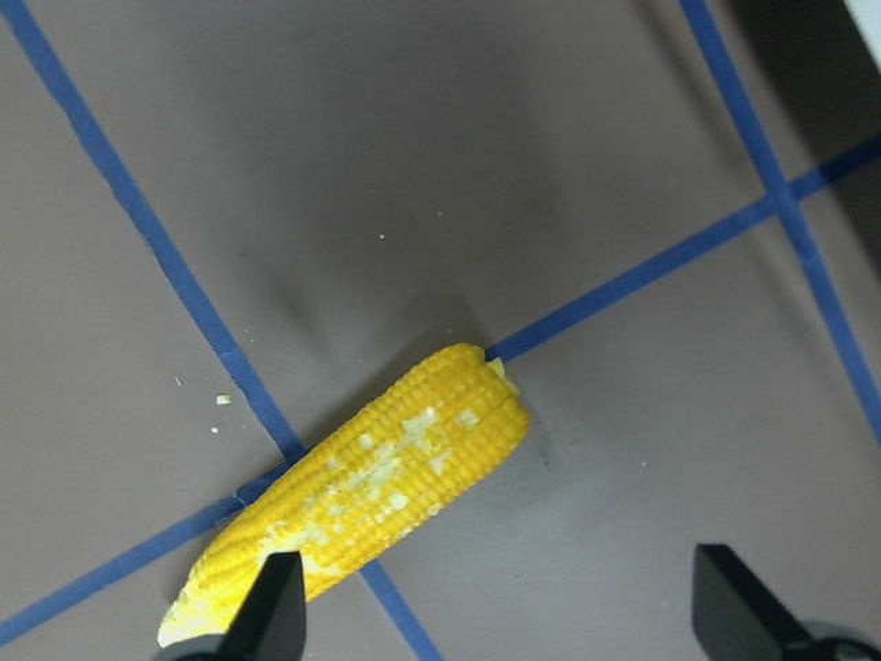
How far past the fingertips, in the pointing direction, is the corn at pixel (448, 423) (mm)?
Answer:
78 mm
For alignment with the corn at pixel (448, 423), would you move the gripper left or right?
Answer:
Left
